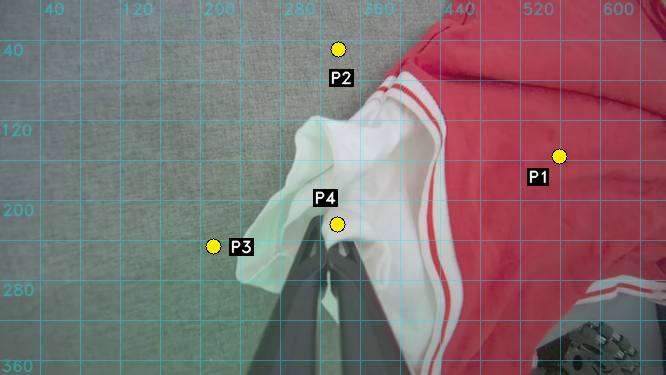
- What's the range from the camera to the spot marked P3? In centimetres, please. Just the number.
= 10.4
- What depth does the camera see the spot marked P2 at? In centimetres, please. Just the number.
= 12.2
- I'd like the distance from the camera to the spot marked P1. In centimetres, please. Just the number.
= 13.9
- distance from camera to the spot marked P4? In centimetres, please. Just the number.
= 8.6
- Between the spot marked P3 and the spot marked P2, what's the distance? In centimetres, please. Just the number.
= 10.5
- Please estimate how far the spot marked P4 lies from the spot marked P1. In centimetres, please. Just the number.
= 14.0
